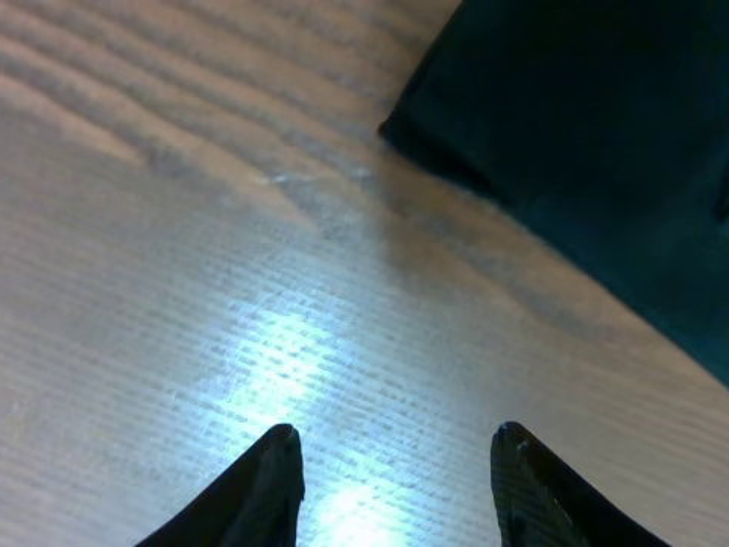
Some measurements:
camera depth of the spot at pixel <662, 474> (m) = 0.172
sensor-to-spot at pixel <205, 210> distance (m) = 0.165
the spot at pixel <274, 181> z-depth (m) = 0.161
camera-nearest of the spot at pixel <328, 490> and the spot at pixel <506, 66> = spot at pixel <506, 66>
